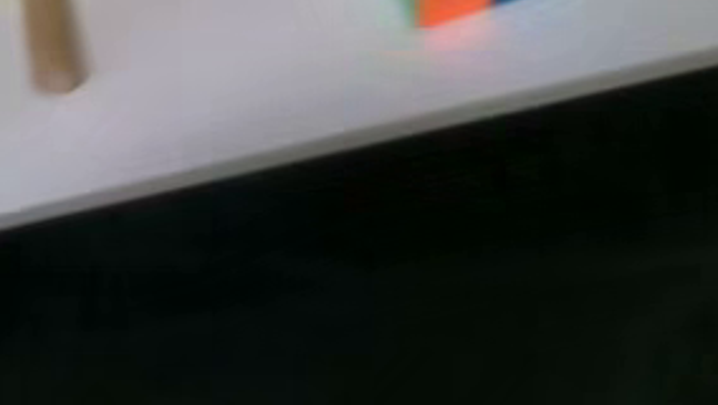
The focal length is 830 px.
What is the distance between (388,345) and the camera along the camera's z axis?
13.37 inches

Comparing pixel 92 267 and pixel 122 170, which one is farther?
pixel 92 267

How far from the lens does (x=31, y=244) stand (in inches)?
14.38

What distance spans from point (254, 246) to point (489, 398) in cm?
11.1

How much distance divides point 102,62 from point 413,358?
166 millimetres

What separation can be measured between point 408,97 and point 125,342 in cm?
16.2

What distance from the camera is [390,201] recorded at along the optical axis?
14.27 inches

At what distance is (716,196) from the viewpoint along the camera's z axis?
356mm

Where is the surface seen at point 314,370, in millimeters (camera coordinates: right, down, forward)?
(-19, 68, 338)

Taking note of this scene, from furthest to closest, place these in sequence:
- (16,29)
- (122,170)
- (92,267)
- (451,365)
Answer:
(92,267) > (451,365) > (16,29) > (122,170)

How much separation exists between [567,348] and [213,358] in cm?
13.7

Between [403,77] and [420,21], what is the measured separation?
0.02m

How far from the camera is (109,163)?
0.28 metres

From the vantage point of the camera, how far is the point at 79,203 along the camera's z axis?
10.95 inches

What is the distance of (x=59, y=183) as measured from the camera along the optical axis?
27.8 centimetres

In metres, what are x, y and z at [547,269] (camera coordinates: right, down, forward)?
(0.071, 0.026, 0.348)

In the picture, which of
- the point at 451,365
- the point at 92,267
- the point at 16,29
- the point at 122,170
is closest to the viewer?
the point at 122,170

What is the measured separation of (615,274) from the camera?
1.137 ft

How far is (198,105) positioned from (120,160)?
0.03 m

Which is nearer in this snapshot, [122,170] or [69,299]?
[122,170]

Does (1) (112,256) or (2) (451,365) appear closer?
(2) (451,365)

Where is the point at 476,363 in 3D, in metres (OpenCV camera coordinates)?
(0.043, 0.062, 0.336)

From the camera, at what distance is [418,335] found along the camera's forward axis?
341 mm
